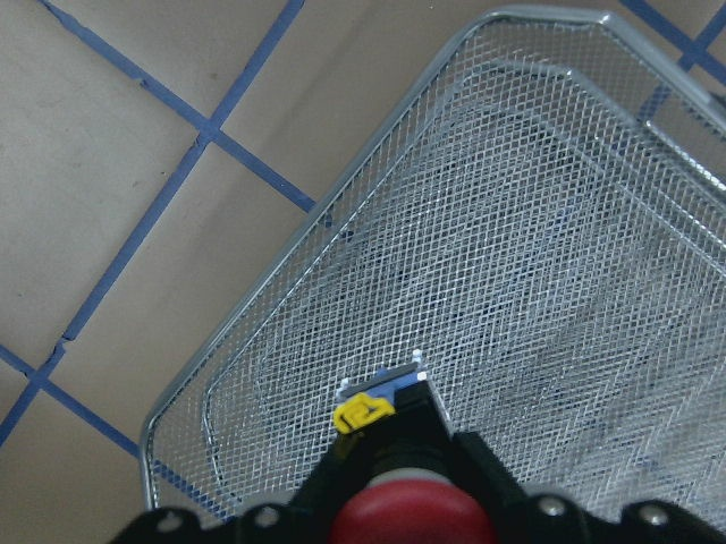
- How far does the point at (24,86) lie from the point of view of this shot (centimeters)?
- 37.9 centimeters
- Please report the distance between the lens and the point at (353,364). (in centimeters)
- 37.1 centimeters
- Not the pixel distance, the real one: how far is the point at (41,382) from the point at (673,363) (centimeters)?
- 46.5 centimeters
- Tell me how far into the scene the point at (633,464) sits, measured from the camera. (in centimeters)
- 36.4 centimeters
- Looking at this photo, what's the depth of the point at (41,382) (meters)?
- 0.412 meters
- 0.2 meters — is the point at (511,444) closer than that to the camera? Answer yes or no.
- No
